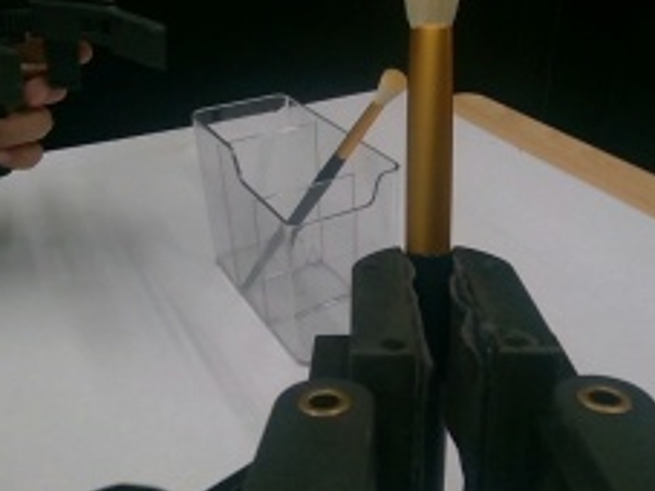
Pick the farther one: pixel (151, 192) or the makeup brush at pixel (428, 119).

pixel (151, 192)

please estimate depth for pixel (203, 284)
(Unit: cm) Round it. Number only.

40

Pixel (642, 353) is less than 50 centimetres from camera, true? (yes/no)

yes

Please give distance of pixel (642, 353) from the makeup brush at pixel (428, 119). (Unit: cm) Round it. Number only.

31

